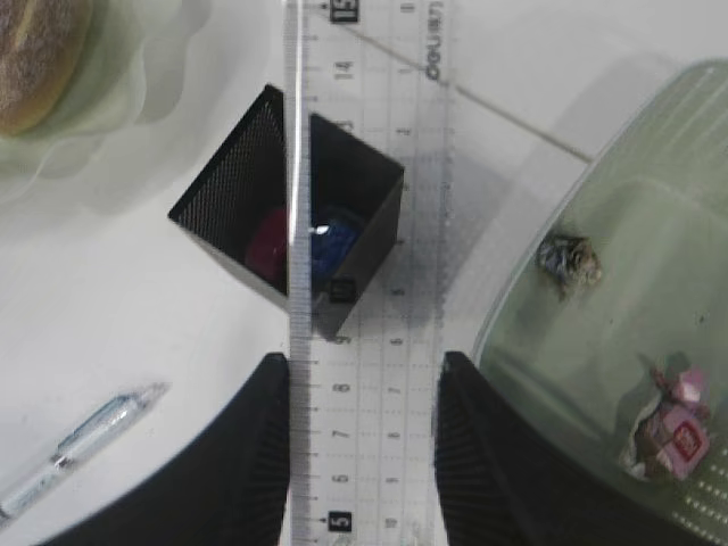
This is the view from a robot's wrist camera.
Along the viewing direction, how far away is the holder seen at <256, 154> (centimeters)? It's 25.8 cm away.
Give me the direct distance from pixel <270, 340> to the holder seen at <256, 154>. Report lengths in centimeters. Roughly 11.4 cm in a straight line.
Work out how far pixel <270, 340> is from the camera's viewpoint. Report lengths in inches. I'd estimate 12.6 in.
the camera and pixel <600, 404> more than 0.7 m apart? nope
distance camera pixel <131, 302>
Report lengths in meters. It's roughly 0.329 m from the lens.
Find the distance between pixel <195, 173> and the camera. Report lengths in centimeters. I'd estimate 34.9 cm.
